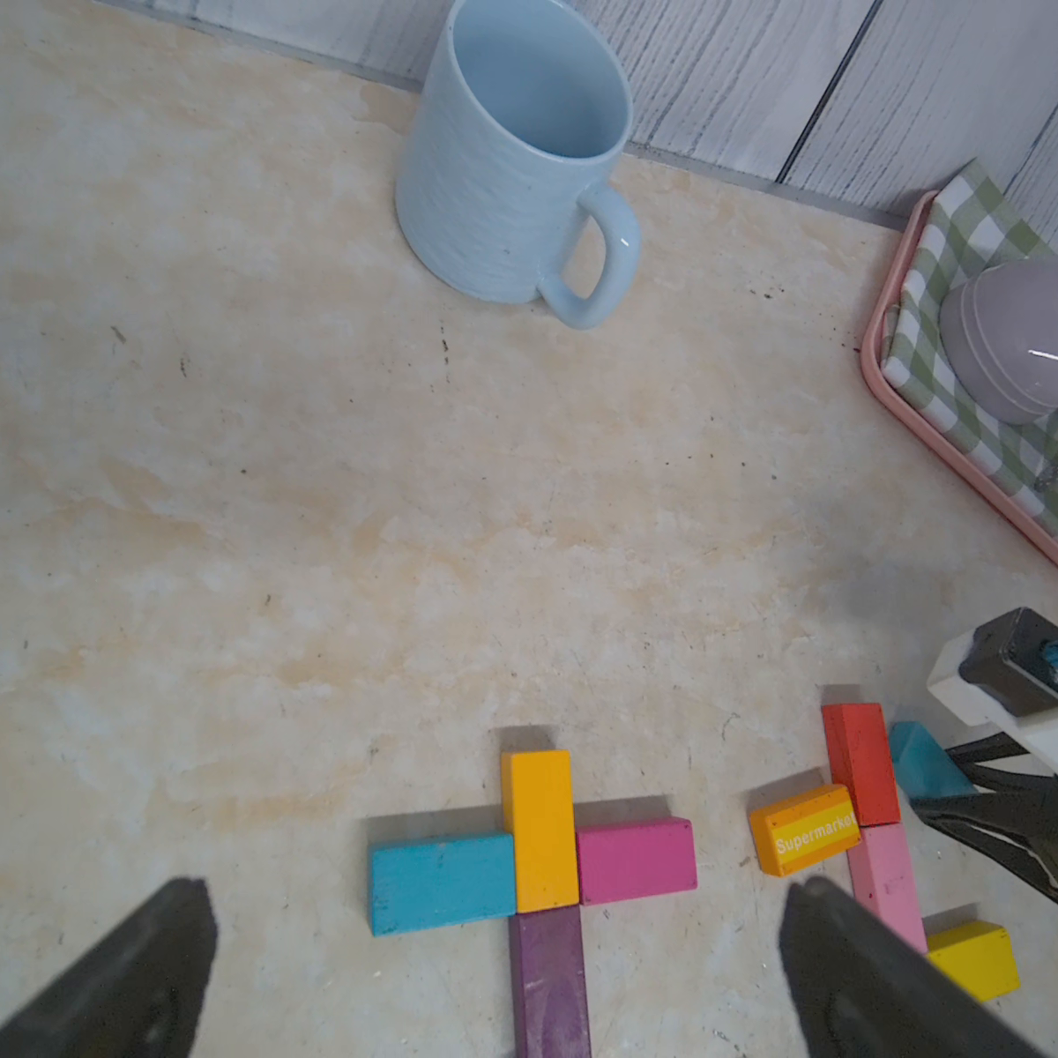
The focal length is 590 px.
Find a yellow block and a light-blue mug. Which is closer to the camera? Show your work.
Yellow block: at (533, 773), depth ≈ 26.0 cm
Light-blue mug: at (527, 85), depth ≈ 29.9 cm
Compare the depths: 26.0 < 29.9
Closer: yellow block
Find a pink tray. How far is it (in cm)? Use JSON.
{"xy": [875, 339], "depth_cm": 40.9}
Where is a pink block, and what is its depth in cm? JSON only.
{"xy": [633, 857], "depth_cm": 26.6}
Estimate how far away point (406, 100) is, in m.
0.34
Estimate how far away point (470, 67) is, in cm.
28.3
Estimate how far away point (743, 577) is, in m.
0.34
